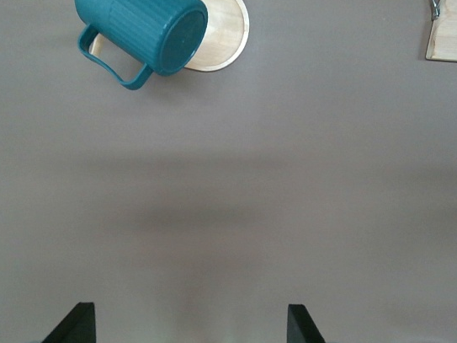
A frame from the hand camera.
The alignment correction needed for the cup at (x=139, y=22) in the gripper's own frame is 5.5 centimeters left and 19.4 centimeters up.
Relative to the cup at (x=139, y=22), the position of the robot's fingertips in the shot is lower.
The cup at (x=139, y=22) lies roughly 24.2 centimeters from the fingertips.
